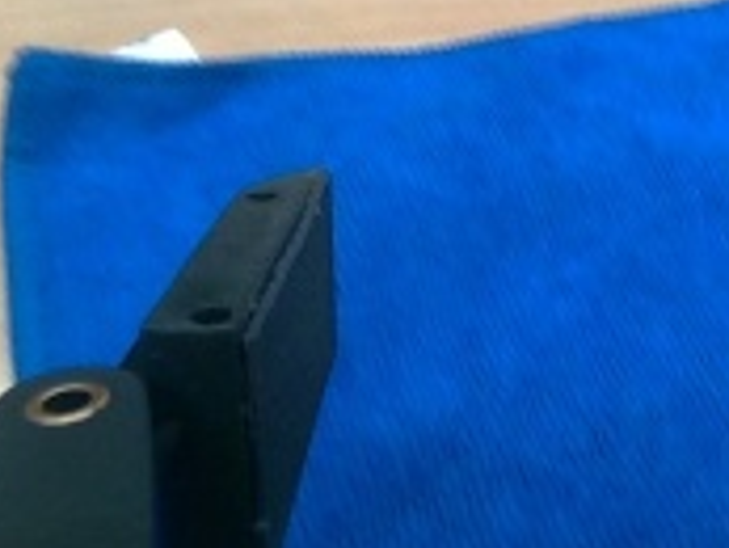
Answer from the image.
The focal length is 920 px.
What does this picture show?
A black gripper reaches over a blue cloth on a light wooden surface, with a small white item poking out behind the cloth.
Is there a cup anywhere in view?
No, there is no cup in view.
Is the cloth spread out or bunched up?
Spread out
What's the z-distance of the spot at pixel 77,120 from the camera?
Roughly 8.2 inches.
